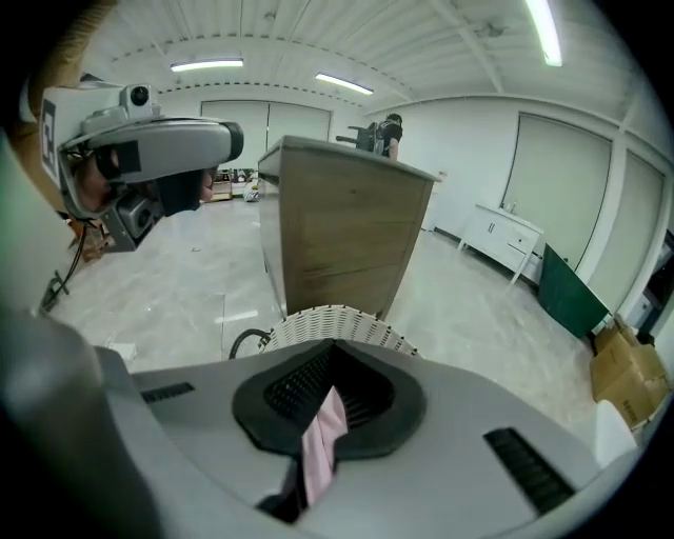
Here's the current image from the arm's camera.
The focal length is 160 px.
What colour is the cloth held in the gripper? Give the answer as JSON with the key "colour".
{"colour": "pink"}

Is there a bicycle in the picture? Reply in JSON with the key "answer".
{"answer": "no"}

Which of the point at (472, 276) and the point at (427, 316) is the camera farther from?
The point at (472, 276)

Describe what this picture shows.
A fisheye view from a gripper holding a piece of fabric shows a bright room with a shiny floor, a wood-sided counter, a wicker basket, a low cabinet and cardboard boxes.

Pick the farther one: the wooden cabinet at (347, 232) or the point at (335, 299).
The point at (335, 299)

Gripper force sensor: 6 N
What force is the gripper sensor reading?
The gripper force sensor reads 6 N.

